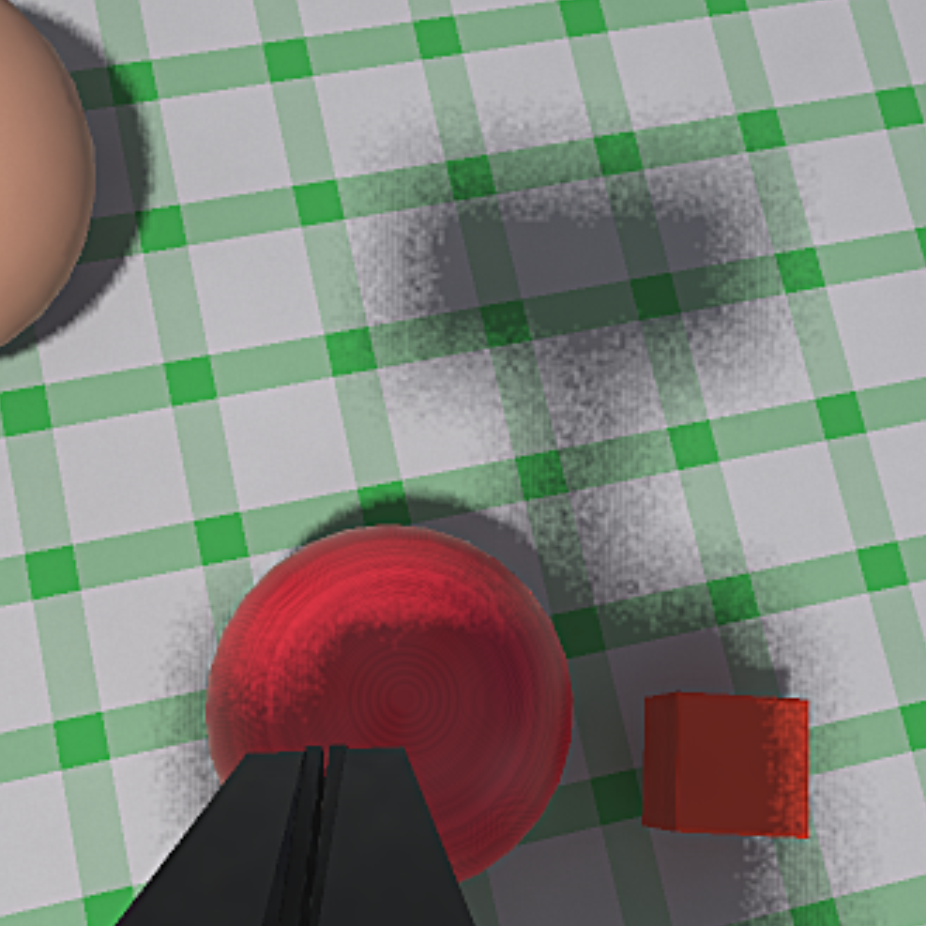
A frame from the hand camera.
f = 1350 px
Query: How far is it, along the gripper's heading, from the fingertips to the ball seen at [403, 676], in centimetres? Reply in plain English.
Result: The approach-axis offset between the TCP and the ball seen at [403, 676] is 5.1 cm.
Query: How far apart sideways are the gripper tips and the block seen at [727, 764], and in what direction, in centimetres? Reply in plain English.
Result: The arm's lateral step to align the jaws with the block seen at [727, 764] is 5.9 cm to the right.
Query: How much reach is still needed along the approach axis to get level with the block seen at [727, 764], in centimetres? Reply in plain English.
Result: The gripper's remaining advance to be level with the block seen at [727, 764] is 7.9 cm.
